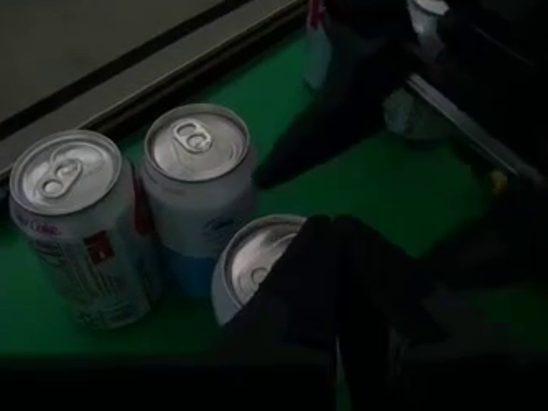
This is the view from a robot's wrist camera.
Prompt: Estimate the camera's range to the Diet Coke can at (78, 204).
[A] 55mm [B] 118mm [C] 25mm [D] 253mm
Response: [D]

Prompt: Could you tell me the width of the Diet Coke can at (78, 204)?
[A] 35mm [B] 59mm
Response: [B]

